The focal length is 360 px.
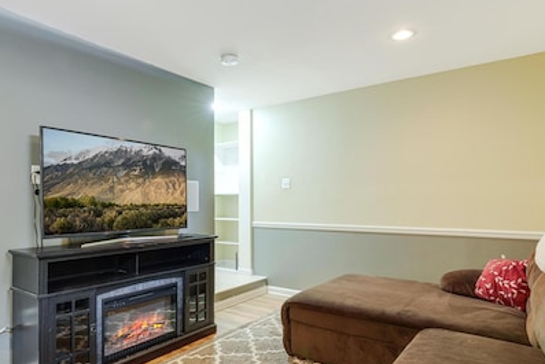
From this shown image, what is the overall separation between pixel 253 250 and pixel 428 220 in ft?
6.71

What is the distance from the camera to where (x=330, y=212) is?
158 inches

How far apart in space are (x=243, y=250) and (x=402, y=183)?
81.8 inches

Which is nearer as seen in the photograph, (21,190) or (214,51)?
(21,190)

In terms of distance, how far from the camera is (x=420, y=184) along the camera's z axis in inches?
139

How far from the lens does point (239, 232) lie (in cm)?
466

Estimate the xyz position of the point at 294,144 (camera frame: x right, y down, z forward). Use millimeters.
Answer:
(234, -420, 4289)

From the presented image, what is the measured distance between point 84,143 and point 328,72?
2.17 meters

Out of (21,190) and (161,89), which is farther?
(161,89)

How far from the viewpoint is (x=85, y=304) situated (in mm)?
2078

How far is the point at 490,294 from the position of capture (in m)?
2.33

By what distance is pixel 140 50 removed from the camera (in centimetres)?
274

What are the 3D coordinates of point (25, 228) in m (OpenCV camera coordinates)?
(-1.60, 0.30, 2.20)

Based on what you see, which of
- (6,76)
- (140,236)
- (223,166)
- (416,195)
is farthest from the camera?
(223,166)

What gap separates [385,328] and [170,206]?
187 centimetres

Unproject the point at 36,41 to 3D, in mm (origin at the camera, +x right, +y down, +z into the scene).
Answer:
(-1560, -916, 2317)

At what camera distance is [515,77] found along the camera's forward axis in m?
3.19

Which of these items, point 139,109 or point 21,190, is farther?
point 139,109

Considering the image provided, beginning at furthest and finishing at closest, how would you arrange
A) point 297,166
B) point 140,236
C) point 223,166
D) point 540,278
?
point 223,166, point 297,166, point 140,236, point 540,278

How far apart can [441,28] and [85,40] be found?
2478 mm

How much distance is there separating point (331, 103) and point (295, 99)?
436mm

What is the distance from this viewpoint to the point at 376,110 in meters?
3.77

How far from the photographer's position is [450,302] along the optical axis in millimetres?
2285
